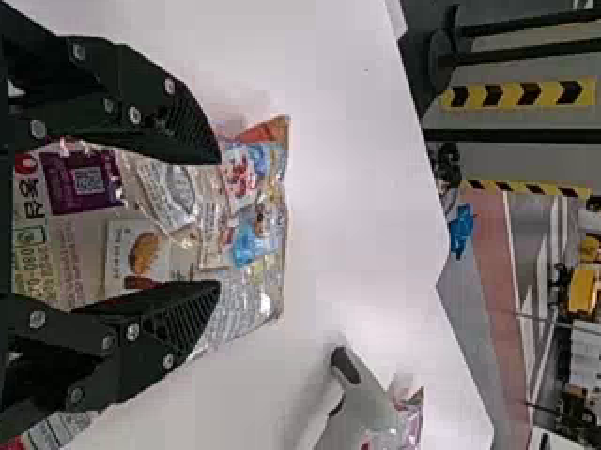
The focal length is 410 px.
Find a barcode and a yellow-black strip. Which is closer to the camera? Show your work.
Barcode: pixel (85, 175), depth ≈ 19.7 cm
Yellow-black strip: pixel (570, 92), depth ≈ 197.8 cm
Depths: 19.7 < 197.8
Closer: barcode
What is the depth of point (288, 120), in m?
0.316
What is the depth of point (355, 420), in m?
0.414
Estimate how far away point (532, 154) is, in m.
2.320
